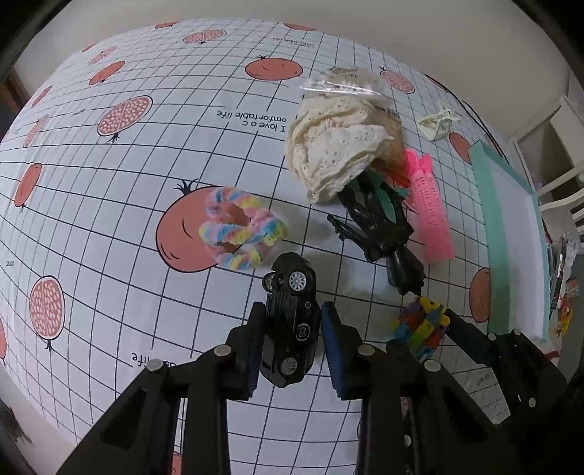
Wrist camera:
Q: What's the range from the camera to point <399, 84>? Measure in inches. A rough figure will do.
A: It's roughly 10 in from the lens.
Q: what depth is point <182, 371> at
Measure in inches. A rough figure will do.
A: Somewhere near 3 in.
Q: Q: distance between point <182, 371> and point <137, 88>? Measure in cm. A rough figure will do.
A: ~30 cm
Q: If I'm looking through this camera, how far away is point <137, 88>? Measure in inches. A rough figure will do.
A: Looks like 7 in.
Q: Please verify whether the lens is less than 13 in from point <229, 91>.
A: yes
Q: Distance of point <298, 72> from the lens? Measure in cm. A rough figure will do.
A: Close to 21 cm.
